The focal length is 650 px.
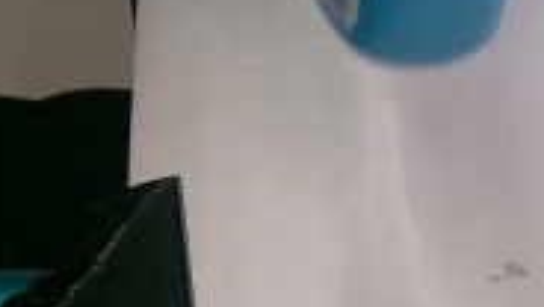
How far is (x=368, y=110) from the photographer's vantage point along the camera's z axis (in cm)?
31.1

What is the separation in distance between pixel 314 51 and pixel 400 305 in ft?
0.471

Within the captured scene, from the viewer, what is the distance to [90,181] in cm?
42.4

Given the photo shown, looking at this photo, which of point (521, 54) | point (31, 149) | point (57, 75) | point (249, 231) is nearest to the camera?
point (249, 231)

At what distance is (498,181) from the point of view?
280 millimetres

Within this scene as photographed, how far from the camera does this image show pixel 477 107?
303 mm

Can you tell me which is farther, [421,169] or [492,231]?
[421,169]

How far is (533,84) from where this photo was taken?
307 mm

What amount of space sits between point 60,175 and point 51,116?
0.053m

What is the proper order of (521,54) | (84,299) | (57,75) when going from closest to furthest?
(84,299)
(521,54)
(57,75)

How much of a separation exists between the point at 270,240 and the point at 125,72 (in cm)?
99.7

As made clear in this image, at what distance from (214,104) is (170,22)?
65 millimetres

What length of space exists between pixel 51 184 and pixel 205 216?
170 mm

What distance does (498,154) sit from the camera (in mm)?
287

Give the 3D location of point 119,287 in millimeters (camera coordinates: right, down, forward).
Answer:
(-18, 17, 82)

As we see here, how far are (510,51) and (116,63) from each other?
3.314ft

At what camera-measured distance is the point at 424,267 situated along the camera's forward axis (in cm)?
26.2

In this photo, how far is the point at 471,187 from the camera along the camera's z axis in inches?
11.03

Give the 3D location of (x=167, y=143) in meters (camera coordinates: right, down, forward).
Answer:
(-0.048, -0.005, 0.316)

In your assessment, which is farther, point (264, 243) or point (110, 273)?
point (264, 243)

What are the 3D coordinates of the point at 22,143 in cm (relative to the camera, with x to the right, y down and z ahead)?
(-15.9, -0.6, 44.4)

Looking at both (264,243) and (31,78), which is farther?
(31,78)

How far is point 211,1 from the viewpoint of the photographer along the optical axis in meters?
0.366
